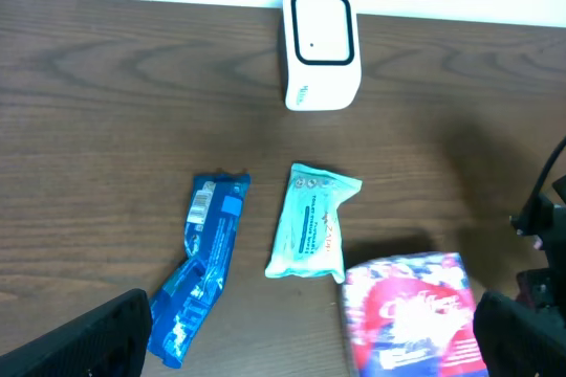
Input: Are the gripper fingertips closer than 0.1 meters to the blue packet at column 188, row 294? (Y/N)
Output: N
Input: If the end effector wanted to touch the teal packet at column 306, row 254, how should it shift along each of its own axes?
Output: left 0.004 meters, down 0.138 meters, forward 0.207 meters
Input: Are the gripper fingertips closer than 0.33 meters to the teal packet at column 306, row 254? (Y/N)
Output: Y
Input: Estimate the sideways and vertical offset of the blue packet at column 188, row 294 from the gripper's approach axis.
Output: left 0.112 meters, down 0.150 meters
